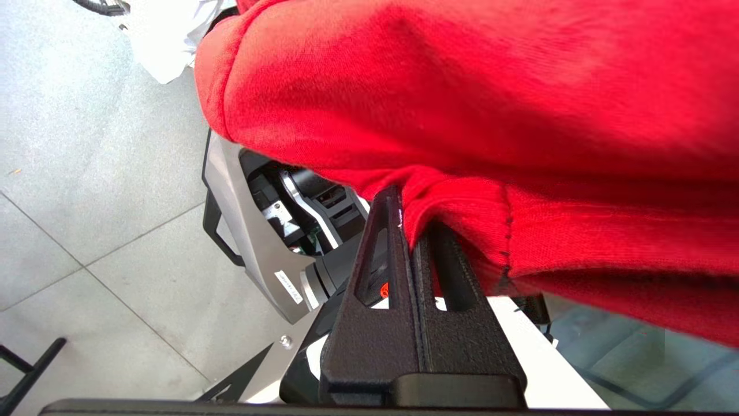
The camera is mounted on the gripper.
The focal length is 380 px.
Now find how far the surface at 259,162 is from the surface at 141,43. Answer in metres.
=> I'd say 0.313 metres.
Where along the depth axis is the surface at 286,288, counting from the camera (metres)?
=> Somewhere near 0.990 metres.
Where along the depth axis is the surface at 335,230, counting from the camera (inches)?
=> It's about 34.9 inches away.
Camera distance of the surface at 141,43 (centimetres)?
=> The depth is 59.8 centimetres.
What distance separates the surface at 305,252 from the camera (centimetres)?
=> Somewhere near 100.5 centimetres.
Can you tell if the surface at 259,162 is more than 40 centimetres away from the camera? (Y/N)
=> Y
